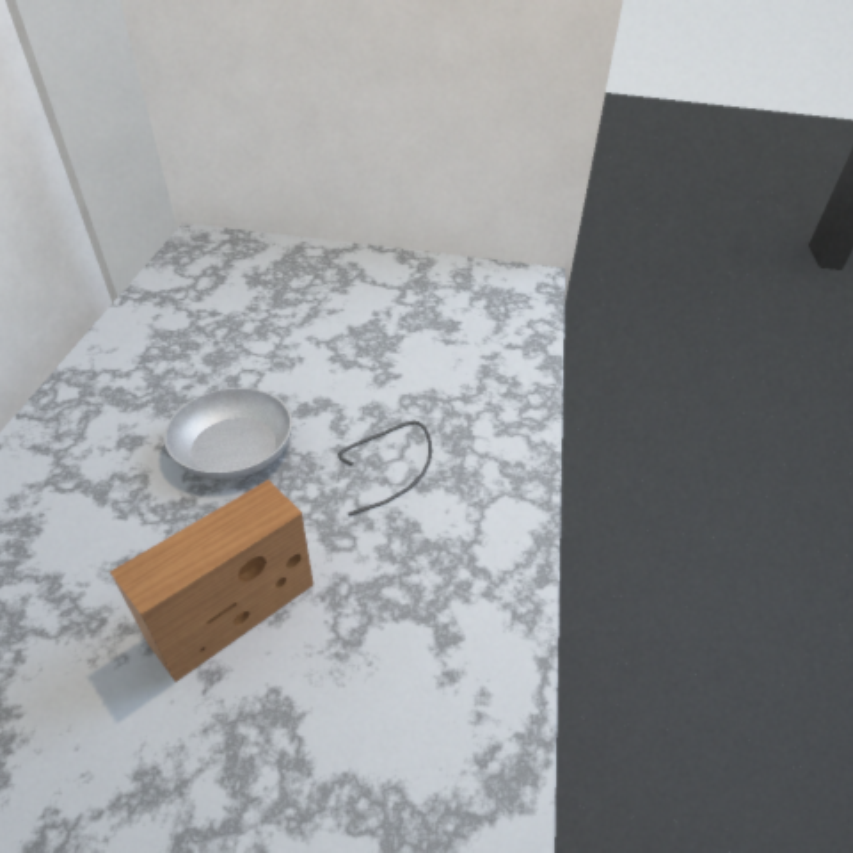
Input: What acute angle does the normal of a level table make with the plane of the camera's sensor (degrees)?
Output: 44 deg
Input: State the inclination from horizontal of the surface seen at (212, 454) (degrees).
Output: 0 deg
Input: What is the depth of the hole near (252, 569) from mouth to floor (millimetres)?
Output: 10mm
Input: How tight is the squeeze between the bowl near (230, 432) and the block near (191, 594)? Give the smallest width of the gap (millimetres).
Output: 92mm
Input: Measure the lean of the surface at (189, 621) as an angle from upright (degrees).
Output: 0 deg
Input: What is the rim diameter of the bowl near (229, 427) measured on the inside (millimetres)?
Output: 126mm
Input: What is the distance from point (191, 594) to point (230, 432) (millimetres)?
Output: 282mm
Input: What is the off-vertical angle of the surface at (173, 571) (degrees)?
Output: 90 deg
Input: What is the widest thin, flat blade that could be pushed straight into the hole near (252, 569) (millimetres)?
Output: 26mm
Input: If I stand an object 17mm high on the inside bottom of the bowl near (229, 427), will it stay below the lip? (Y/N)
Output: Y
